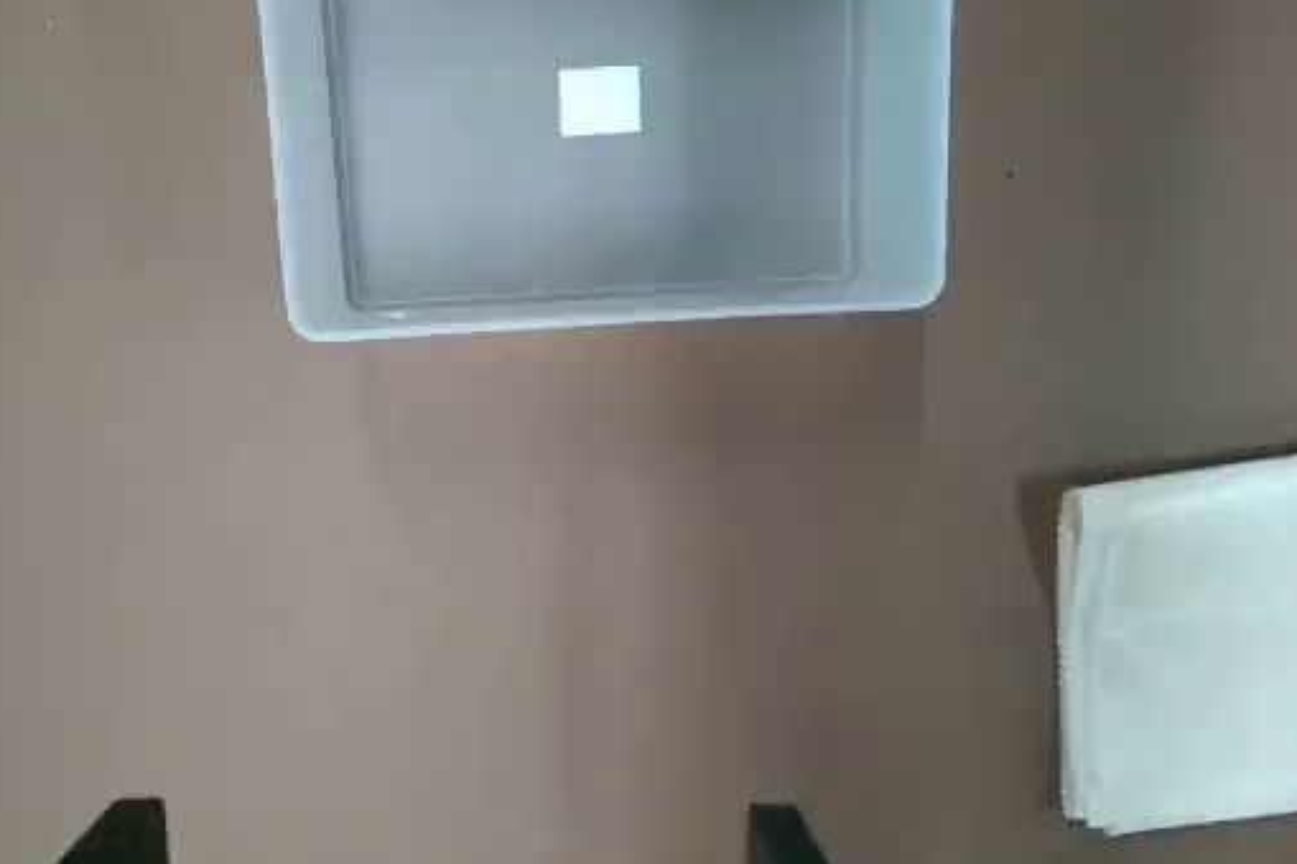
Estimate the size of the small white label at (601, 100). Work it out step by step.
Physical size ≈ 4.5 cm
Endpoints: (559, 103), (638, 99)
Apparent size = √((638 - 559)² + (103 - 99)²) = 79 px
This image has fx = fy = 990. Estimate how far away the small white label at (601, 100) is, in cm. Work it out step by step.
Depth = focal length · physical size / apparent size = 990 · 4.5 / 79 = 56.4 cm
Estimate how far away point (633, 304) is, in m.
0.519
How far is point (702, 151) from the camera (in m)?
0.564
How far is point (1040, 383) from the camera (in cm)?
58.3
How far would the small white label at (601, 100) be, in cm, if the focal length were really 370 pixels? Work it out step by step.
Depth = focal length · physical size / apparent size = 370 · 4.5 / 79 = 21.1 cm
